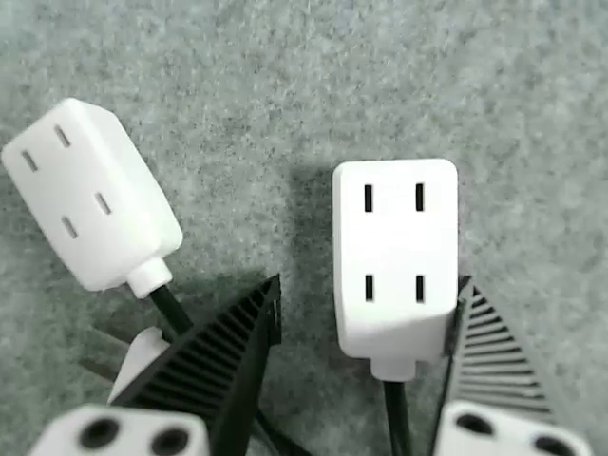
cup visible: N
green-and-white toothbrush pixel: Not in view
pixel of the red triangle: Can't see any red triangle
